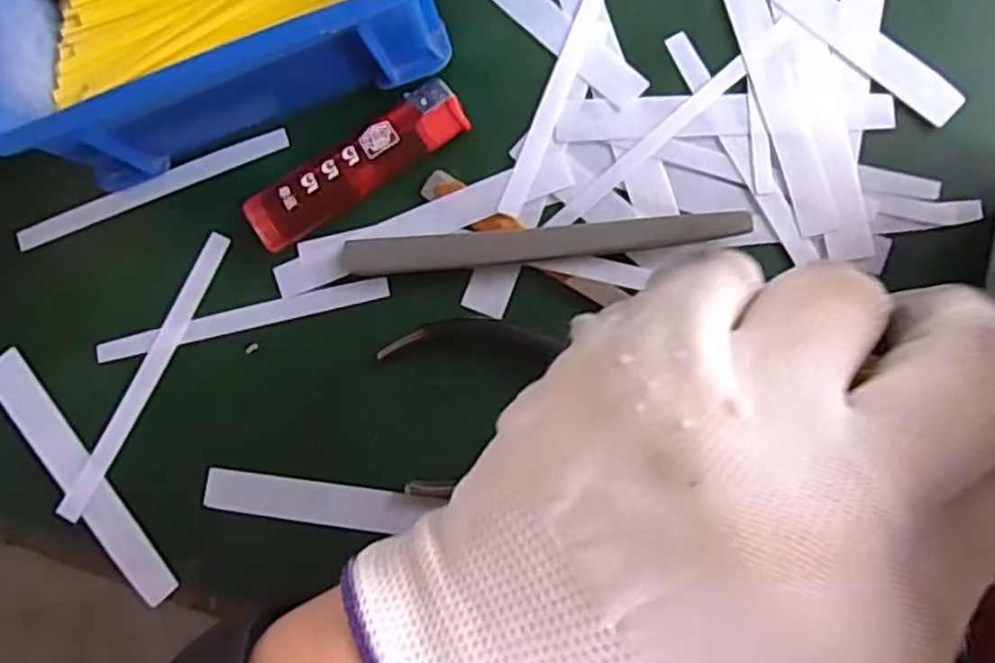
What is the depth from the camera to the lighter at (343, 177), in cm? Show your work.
Edge pixels: (254, 234), (458, 99)
True span across the view ~ 8.5 cm
Span in the image = sqrt((458 - 254)**2 + (234 - 99)**2) = 245 px
Focal length ~ 730 px
Distance = focal length * true span / span in the image = 730 * 8.5 / 245 = 25.3 cm
